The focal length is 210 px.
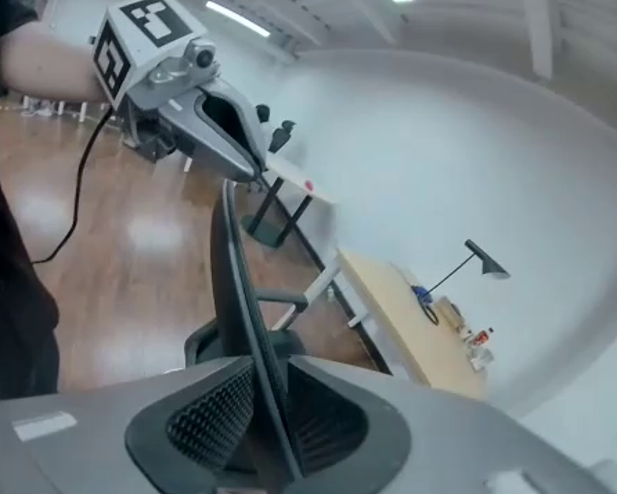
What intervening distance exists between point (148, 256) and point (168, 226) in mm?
418

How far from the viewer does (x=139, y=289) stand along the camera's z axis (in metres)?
0.962

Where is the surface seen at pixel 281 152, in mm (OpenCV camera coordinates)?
(-457, -1733, 3633)

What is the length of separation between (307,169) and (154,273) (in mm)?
2534

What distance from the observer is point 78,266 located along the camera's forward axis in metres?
0.762

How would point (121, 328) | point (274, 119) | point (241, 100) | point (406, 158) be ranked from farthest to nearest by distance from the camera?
point (274, 119), point (406, 158), point (121, 328), point (241, 100)

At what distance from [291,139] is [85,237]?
11.089ft

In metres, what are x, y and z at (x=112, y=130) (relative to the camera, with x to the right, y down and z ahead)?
(-2.787, -1.783, 2.020)

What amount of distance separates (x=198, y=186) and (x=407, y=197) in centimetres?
232.1

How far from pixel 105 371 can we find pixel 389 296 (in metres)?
1.390

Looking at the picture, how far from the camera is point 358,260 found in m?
1.121

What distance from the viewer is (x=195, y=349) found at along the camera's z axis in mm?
554

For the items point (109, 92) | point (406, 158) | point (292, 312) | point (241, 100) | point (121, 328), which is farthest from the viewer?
point (406, 158)

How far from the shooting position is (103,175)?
1360 millimetres

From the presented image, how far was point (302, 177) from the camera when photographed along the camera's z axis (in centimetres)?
210.6

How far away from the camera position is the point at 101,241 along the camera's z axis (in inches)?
38.39

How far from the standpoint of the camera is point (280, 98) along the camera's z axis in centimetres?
406.4

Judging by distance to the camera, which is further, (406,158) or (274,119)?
(274,119)

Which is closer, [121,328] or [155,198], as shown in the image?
[121,328]

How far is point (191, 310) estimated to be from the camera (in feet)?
3.645

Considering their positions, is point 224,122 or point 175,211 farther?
point 175,211

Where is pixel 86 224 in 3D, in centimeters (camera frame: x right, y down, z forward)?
(-152.1, -17.1, 95.6)

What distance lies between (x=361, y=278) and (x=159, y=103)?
94.8cm
